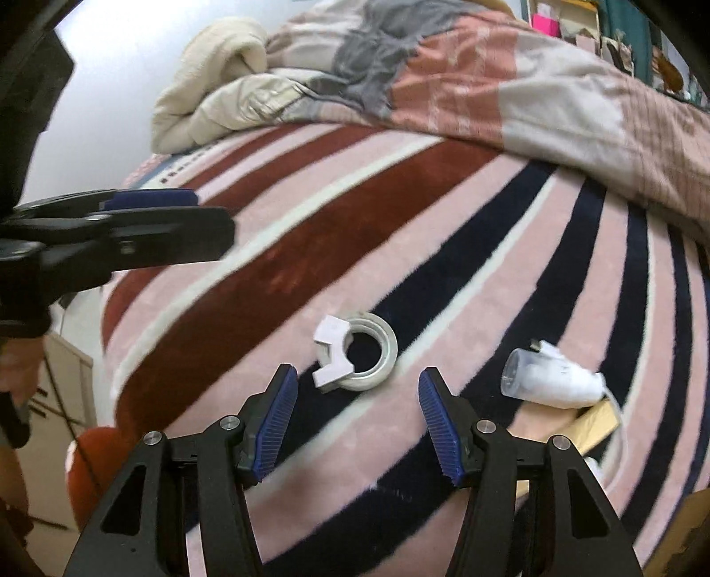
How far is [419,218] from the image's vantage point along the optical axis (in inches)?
7.93

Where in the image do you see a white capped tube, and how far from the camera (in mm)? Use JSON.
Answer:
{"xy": [550, 377], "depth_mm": 104}

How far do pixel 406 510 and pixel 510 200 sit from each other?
0.243 metres

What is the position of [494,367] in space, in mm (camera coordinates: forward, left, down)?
(130, -75, 34)

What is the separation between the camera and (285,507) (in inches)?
4.15

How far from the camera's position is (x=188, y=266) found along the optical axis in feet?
0.714

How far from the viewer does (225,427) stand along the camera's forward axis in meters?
0.074

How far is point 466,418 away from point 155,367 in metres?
0.204

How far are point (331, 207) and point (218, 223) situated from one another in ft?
0.513

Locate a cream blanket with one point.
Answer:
(213,80)

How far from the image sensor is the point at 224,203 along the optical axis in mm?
271

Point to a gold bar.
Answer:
(595, 422)

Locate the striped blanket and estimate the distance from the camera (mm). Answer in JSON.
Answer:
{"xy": [444, 249], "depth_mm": 180}

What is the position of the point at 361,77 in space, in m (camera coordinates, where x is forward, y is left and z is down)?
(0.322, -0.012, -0.353)

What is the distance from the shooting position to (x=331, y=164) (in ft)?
0.902

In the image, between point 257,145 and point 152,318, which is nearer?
point 152,318

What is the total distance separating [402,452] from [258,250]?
0.588 feet

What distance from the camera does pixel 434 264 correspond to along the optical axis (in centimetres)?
17.4

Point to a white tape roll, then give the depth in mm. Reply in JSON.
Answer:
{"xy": [371, 355], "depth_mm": 146}

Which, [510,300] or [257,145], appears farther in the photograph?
[257,145]

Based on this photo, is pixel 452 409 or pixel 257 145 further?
pixel 257 145

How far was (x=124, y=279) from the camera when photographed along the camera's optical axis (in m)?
0.238
